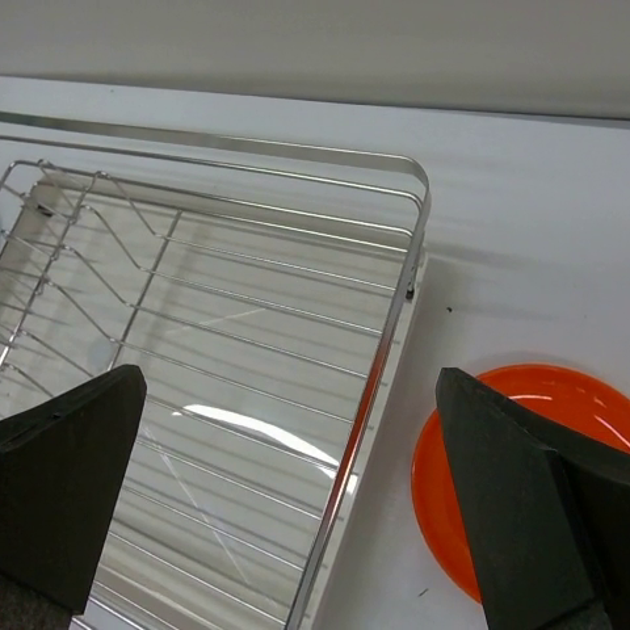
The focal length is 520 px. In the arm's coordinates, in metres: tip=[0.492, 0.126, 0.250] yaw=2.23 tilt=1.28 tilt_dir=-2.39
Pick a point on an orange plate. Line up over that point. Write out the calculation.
Orange plate: at (578, 400)
Where the gripper would land: (361, 431)
Gap right in the image ≈ 0.113 m
Gap up in the image ≈ 0.031 m
Image right, in the arm's axes = (cos(yaw), sin(yaw)) = (cos(2.23), sin(2.23)) = (-0.612, 0.790)
Image up, in the arm's axes = (-sin(yaw), cos(yaw)) = (-0.790, -0.612)
Move = gap right × image right + gap up × image up = 0.113 × (-0.612, 0.790) + 0.031 × (-0.790, -0.612) = (-0.094, 0.070) m
Goal = tip + move = (0.492, 0.126) + (-0.094, 0.070) = (0.398, 0.196) m
Length of the move = √((-0.094)² + 0.070²) = 0.117 m
Lined up to begin with (within 0.02 m)? 0.117 ≥ 0.02, so no
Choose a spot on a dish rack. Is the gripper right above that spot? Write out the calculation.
Dish rack: at (239, 268)
Where the gripper would land: (361, 431)
Gap right in the image ≈ -0.114 m
Gap up in the image ≈ 0.149 m
Image right, in the arm's axes = (cos(yaw), sin(yaw)) = (cos(2.23), sin(2.23)) = (-0.612, 0.790)
Image up, in the arm's axes = (-sin(yaw), cos(yaw)) = (-0.790, -0.612)
Move = gap right × image right + gap up × image up = -0.114 × (-0.612, 0.790) + 0.149 × (-0.790, -0.612) = (-0.048, -0.181) m
Goal = tip + move = (0.492, 0.126) + (-0.048, -0.181) = (0.444, -0.055) m
Length of the move = √((-0.048)² + (-0.181)²) = 0.187 m
Lined up (within 0.02 m)? 0.187 ≥ 0.02, so no
